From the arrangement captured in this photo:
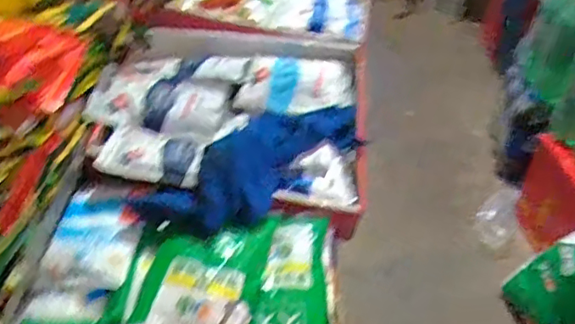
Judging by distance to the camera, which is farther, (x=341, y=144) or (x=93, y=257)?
(x=341, y=144)

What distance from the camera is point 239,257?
66.2 cm

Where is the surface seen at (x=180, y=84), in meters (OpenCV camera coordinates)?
(-0.156, -0.113, 0.831)

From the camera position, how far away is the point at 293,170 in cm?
77.3

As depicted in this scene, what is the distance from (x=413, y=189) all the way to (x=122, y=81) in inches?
55.58

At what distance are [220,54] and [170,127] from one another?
0.594 ft

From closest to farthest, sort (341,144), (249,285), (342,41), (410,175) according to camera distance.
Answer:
(249,285)
(341,144)
(342,41)
(410,175)

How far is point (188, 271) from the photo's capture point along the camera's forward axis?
0.633 meters

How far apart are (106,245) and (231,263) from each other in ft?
0.489

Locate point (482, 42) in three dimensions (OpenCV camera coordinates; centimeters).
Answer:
(67.5, -41.2, 197.3)

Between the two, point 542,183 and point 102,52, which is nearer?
point 102,52

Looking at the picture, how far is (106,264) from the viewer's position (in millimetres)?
650

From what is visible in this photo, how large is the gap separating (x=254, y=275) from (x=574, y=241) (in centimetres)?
100.7

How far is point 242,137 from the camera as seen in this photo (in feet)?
2.439

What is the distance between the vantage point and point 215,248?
663 mm

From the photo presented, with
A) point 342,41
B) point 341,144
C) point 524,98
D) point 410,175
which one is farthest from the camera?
point 410,175

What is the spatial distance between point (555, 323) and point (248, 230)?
0.914 meters

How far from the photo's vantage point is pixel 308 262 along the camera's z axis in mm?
702

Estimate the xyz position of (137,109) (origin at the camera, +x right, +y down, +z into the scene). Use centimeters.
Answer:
(-21.1, -7.3, 80.5)

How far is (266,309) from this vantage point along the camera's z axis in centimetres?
65.2

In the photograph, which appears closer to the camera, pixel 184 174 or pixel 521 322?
pixel 184 174

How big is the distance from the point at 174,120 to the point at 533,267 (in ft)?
3.301

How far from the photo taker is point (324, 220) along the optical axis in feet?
2.412
